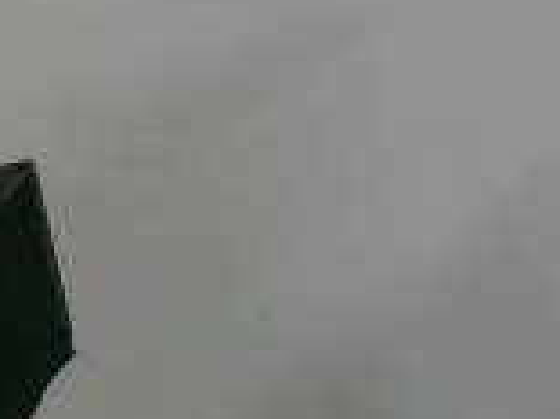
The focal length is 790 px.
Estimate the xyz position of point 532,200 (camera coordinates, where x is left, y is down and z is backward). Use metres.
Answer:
(-0.057, -0.002, -0.170)

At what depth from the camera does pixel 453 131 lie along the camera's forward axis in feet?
0.590

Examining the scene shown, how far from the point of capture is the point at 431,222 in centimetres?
16.9

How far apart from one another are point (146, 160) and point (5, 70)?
0.041 metres

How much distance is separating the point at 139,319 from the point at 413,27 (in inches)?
3.78

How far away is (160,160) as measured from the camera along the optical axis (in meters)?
0.180

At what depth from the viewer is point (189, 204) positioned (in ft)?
0.571

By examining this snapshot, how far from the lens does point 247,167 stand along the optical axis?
17.8 centimetres

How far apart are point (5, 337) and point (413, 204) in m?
0.103

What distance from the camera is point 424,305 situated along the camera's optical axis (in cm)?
16.0

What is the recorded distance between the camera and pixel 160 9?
0.200 metres

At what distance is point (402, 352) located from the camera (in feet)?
0.511

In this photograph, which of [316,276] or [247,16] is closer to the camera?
[316,276]

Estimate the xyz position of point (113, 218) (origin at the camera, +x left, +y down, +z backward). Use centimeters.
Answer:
(3.4, 0.2, -17.3)

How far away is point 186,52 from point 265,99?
0.023m

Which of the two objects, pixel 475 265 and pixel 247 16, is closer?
pixel 475 265

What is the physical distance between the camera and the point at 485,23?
194mm

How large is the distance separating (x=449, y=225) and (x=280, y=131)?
0.044 meters

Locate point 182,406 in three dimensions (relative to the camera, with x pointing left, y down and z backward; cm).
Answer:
(1.8, 3.8, -15.3)

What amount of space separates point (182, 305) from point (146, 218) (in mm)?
22

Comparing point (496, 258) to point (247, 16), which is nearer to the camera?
point (496, 258)
